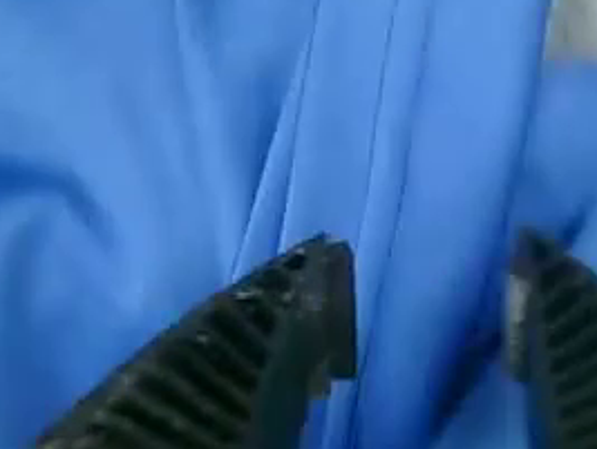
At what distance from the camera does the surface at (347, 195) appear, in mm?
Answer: Approximately 163 mm.
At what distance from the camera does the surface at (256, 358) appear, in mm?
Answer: Approximately 116 mm.
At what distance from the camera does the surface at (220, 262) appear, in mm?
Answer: Approximately 170 mm.
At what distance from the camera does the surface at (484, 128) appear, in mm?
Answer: Approximately 161 mm.
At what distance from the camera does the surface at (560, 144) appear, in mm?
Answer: Approximately 167 mm.
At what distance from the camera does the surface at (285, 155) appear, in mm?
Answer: Approximately 165 mm.
